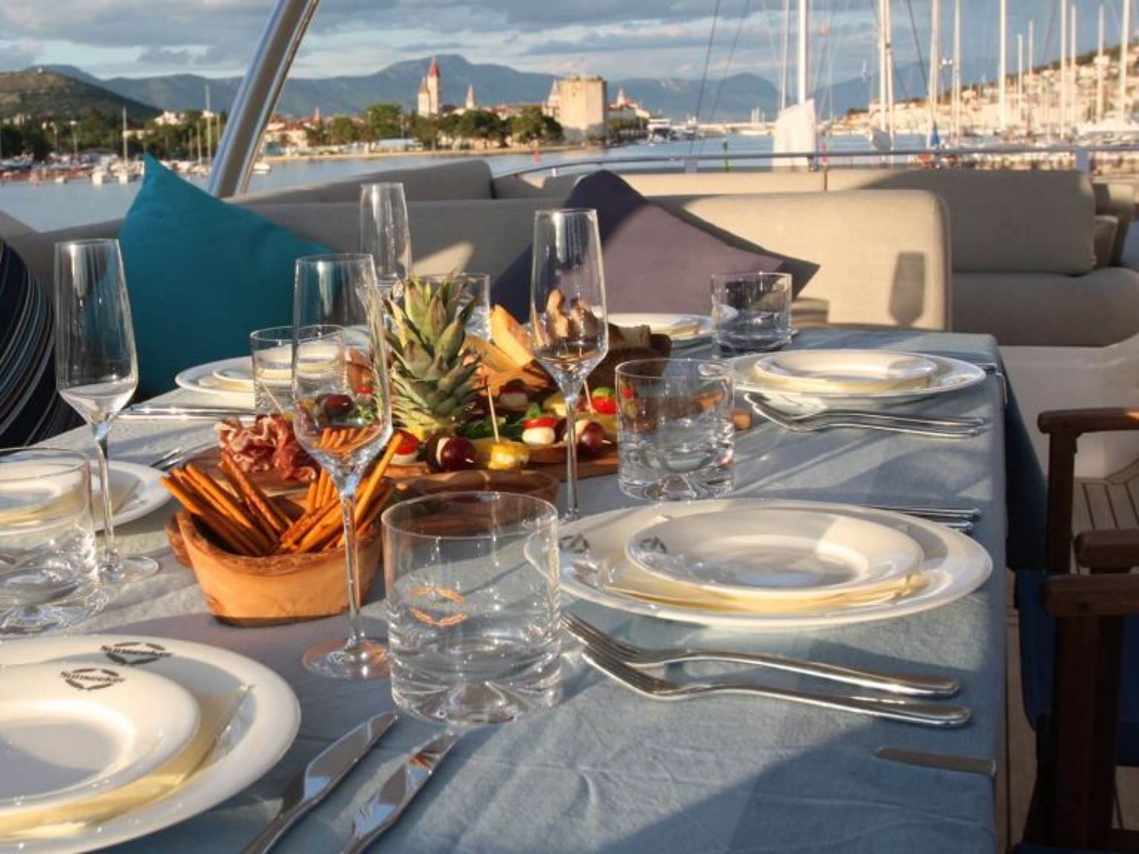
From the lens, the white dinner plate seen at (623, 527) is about 131.8 centimetres away.
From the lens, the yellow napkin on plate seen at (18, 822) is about 96.0 centimetres away.
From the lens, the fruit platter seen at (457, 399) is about 159.2 centimetres away.
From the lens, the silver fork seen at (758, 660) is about 111.4 centimetres away.
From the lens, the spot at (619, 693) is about 110.2 centimetres away.
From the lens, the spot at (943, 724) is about 104.2 centimetres away.
